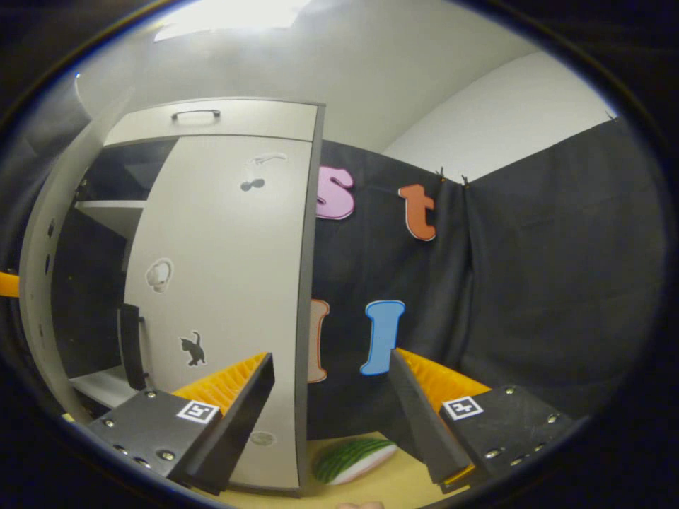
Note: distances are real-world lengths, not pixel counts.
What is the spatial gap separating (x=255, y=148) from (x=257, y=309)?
11.57 inches

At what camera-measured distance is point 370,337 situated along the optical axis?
0.69 meters

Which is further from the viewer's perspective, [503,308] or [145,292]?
[503,308]

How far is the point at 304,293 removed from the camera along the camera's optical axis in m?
0.29

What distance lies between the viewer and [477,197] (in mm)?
915

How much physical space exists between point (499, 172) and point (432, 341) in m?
0.90

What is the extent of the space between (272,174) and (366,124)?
1740 mm

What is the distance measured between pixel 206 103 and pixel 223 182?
27.8cm

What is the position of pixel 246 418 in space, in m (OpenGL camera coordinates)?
(-0.045, -0.092, -0.077)

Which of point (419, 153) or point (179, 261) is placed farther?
point (419, 153)

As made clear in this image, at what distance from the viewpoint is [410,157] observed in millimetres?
1565

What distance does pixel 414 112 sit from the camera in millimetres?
1432

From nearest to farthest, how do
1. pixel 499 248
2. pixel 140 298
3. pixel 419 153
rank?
pixel 140 298
pixel 499 248
pixel 419 153

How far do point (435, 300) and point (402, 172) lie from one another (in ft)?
2.02

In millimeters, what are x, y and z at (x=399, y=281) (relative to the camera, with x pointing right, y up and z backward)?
(213, -105, -769)

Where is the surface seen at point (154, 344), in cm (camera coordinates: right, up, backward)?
(-25.1, -13.9, -20.9)

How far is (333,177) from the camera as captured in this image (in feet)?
2.50

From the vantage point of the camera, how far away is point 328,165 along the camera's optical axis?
2.553 ft

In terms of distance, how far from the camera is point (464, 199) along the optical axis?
97.6 cm

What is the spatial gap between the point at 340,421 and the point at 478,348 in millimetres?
624

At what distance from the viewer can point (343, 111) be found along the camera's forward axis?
1469mm

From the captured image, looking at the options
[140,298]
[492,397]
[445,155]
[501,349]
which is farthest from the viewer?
[445,155]
